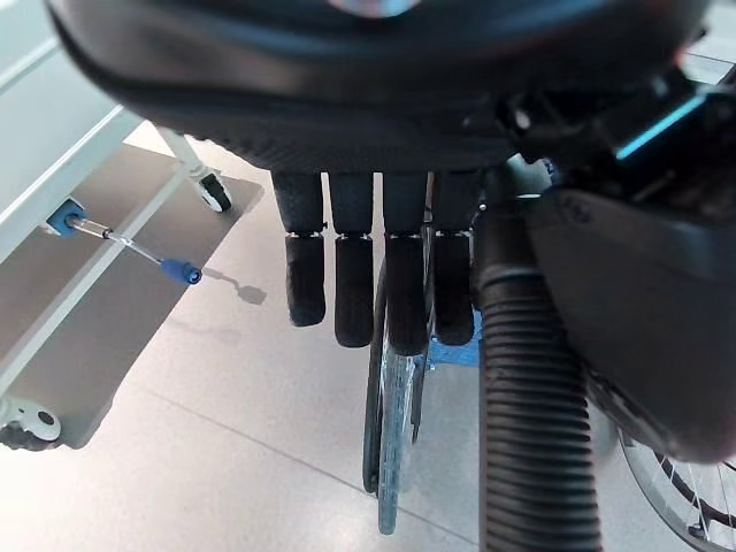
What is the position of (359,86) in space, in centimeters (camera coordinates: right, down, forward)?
(-0.4, -2.9, 5.0)

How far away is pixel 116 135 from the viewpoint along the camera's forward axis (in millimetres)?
502

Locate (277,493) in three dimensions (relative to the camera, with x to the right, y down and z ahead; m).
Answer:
(-0.201, 0.386, 0.658)

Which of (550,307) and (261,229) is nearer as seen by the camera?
(550,307)

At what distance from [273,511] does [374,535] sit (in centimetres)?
19.1

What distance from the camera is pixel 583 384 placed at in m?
0.060

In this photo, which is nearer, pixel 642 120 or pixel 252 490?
pixel 642 120

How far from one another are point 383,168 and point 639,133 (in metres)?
0.049

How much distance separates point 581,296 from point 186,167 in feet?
3.067

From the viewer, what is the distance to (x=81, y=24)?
0.045m

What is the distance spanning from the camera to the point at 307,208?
128 mm

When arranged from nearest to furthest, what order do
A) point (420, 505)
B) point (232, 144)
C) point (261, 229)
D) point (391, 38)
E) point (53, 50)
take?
point (391, 38) < point (232, 144) < point (53, 50) < point (420, 505) < point (261, 229)

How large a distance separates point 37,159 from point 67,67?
0.119 meters

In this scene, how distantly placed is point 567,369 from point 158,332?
95.8 cm

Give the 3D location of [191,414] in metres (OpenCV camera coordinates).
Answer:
(-0.407, 0.265, 0.736)

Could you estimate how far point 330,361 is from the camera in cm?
77.5

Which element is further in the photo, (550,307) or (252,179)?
(252,179)

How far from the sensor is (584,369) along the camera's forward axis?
6.2cm

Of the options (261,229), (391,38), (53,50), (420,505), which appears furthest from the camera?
(261,229)

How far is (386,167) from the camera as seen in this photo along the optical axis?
3.08 inches

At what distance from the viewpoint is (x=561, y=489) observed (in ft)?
0.169

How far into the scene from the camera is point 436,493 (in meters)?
0.642
